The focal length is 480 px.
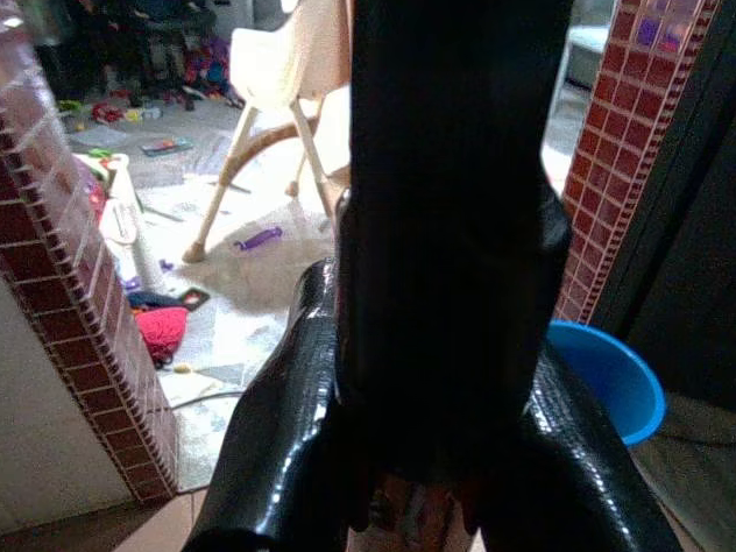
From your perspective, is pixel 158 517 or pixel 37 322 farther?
pixel 158 517

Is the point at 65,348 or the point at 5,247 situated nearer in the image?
the point at 5,247

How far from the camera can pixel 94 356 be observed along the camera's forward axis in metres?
0.647

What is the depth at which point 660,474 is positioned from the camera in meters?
0.928

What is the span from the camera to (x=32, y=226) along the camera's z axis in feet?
1.704

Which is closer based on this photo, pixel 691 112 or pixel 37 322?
pixel 37 322

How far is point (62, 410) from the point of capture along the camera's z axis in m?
0.694

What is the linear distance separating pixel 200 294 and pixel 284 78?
2.088 feet

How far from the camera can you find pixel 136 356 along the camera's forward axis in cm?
78.0

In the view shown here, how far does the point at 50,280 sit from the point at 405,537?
0.620 m

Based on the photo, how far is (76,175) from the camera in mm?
650

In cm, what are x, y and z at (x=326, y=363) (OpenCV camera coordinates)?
(-0.5, 1.2, 6.4)

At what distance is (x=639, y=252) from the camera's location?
2.992ft

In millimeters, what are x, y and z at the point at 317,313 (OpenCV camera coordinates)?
(-8, 6, 71)

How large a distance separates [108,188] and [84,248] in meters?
0.451

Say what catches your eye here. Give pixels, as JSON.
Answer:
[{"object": "blue basin", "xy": [606, 374]}]

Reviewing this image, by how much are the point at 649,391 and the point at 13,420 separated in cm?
98.2

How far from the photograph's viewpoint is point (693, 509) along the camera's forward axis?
87.5 cm
